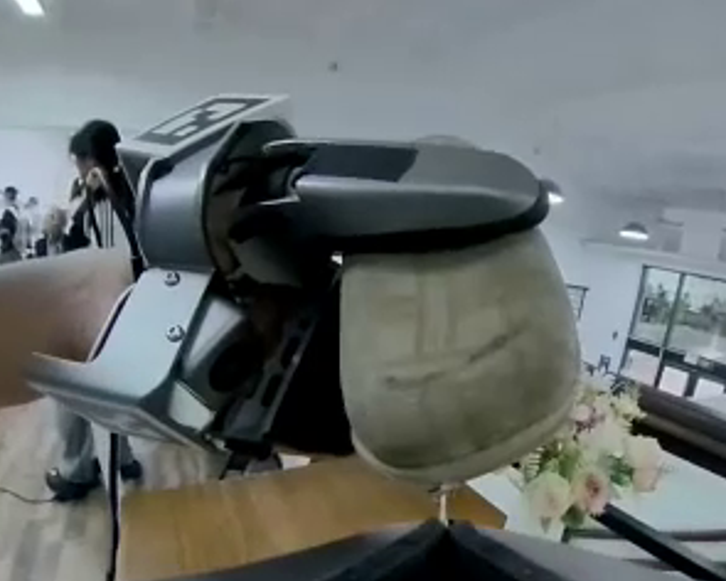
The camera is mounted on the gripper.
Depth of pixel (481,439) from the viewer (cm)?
8.5 cm

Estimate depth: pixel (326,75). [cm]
412.8 cm

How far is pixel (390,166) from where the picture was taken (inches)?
4.6 in

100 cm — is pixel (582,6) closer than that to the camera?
nope

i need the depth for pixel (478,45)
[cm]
328.6 cm

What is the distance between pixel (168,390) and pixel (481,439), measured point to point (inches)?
3.8 in

